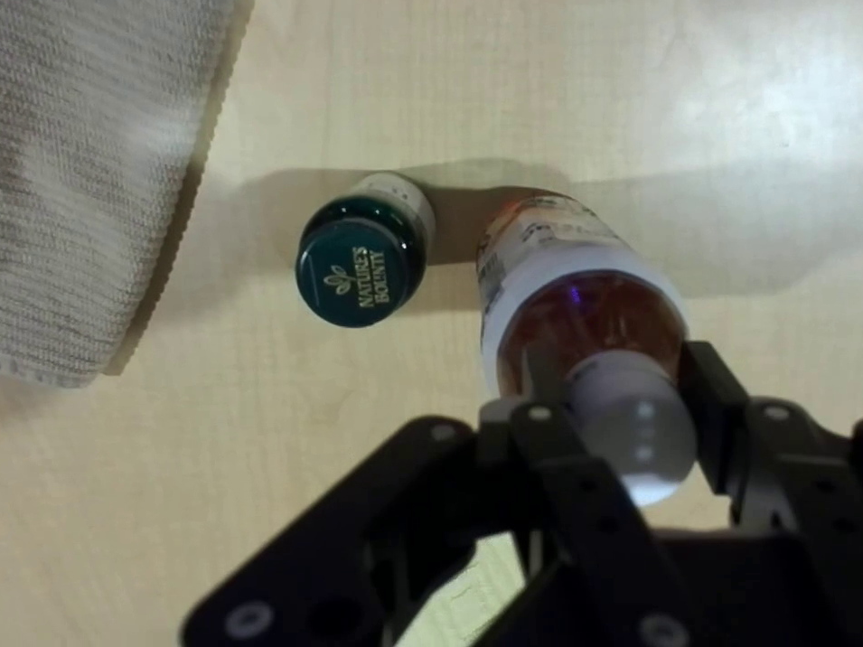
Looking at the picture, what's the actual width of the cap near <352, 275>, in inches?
approximately 1.6 inches
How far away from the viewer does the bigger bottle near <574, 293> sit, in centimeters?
approximately 19.2 centimeters
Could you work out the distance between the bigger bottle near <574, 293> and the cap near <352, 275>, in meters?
approximately 0.087 meters
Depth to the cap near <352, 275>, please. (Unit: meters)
approximately 0.237 meters
